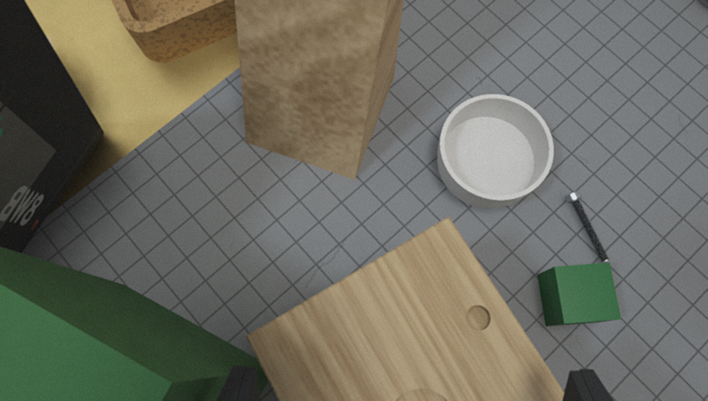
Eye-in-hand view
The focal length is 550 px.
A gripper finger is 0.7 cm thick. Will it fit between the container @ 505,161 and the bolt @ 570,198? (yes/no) yes
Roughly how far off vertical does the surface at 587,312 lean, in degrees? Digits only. 90
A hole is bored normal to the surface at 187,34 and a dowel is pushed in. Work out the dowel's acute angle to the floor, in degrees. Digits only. 0
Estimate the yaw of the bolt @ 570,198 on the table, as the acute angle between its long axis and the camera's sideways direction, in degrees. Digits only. 69
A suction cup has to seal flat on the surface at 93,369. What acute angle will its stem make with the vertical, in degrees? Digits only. 0
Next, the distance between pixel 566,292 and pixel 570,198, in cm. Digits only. 4.6
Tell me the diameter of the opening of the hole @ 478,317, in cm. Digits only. 0.7
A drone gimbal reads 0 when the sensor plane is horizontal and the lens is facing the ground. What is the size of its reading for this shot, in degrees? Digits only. 16
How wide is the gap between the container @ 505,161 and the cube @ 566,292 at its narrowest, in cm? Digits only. 3.0
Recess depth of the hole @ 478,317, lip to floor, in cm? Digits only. 0.3
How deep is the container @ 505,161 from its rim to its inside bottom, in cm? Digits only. 1.7
